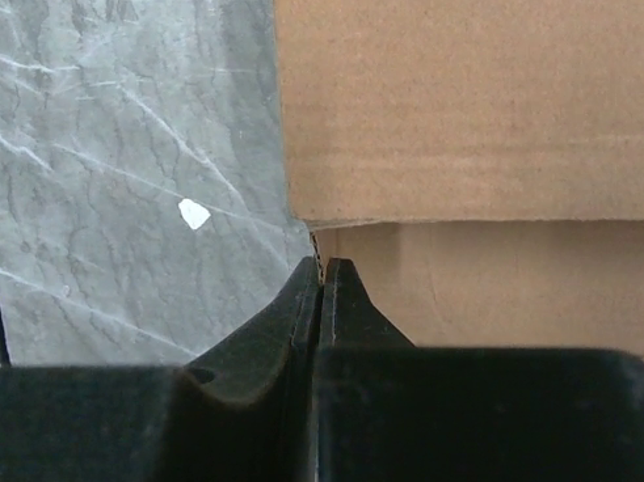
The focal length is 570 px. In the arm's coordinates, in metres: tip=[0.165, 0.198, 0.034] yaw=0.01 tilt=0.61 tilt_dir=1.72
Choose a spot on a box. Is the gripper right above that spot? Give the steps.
Box: pixel (589, 63)
Spot straight below the gripper: (339, 243)
Offset right in the picture ~ 0.051 m
Offset up in the picture ~ 0.053 m
Picture right, in the arm's axes = (cos(yaw), sin(yaw)) = (cos(0.01), sin(0.01)) = (1.000, 0.010)
Picture up, in the arm's axes = (-sin(yaw), cos(yaw)) = (-0.010, 1.000)
Move = offset right * picture right + offset up * picture up = 0.051 * (1.000, 0.010) + 0.053 * (-0.010, 1.000) = (0.050, 0.054) m
Target = tip + move = (0.165, 0.198) + (0.050, 0.054) = (0.215, 0.252) m
Length of the move = sqrt(0.050**2 + 0.054**2) = 0.074 m
Lined up (within 0.02 m)? 0.074 >= 0.02, so no
